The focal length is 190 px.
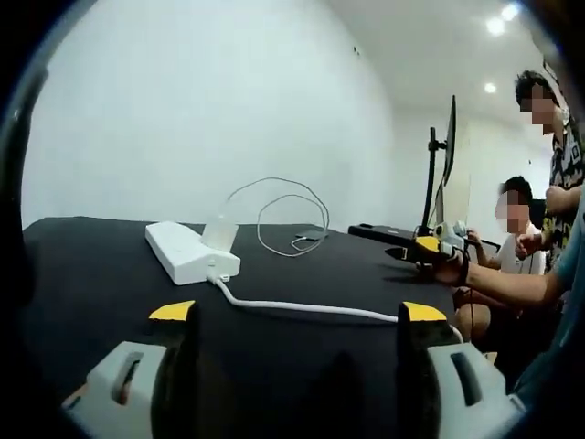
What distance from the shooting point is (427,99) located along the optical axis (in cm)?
160.5

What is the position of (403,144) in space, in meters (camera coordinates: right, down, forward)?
(1.321, -0.929, 1.980)

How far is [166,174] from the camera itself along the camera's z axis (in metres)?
0.47

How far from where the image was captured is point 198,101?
0.48 meters

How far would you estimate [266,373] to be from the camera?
10.0cm

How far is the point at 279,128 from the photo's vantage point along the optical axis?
2.502 ft

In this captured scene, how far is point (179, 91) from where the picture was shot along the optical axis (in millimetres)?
416

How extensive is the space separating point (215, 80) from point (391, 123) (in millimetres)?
2112

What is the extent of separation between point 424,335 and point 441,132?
260.3 cm

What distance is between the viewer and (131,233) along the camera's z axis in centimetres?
30.8

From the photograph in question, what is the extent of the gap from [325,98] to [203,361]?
1.20 m

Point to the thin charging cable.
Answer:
(291, 219)

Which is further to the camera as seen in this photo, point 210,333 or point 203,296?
point 203,296

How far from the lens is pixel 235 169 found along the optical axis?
25.76 inches

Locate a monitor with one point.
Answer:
(448,155)

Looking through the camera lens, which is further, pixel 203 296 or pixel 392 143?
pixel 392 143

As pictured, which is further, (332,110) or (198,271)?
(332,110)

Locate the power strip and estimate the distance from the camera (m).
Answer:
[189, 251], 0.217 m

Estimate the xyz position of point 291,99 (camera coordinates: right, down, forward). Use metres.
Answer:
(-0.023, -0.564, 0.773)

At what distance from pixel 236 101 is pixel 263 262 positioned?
0.59 meters

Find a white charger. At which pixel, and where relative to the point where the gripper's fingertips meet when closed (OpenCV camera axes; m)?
(219, 233), offset (-0.104, -0.032, 0.132)
